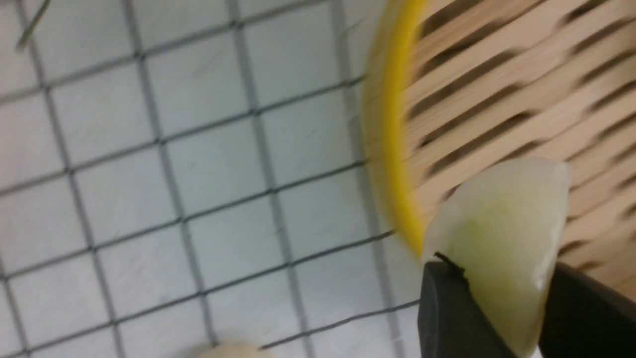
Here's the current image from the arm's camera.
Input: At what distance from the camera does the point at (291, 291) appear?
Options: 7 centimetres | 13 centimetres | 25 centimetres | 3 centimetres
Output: 25 centimetres
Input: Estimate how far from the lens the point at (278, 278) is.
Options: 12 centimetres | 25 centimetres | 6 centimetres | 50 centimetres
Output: 25 centimetres
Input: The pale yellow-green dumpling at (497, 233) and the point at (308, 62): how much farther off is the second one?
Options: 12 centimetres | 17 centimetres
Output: 12 centimetres
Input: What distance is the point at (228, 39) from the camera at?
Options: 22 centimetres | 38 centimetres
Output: 22 centimetres
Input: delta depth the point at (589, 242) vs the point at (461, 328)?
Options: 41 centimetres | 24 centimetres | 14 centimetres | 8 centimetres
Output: 14 centimetres
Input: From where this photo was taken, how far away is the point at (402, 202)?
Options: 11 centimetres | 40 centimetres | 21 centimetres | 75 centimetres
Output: 21 centimetres
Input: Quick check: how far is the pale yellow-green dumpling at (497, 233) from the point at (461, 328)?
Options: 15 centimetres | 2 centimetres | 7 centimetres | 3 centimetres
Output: 3 centimetres
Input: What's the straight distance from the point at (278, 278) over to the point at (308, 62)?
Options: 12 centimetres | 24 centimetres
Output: 12 centimetres
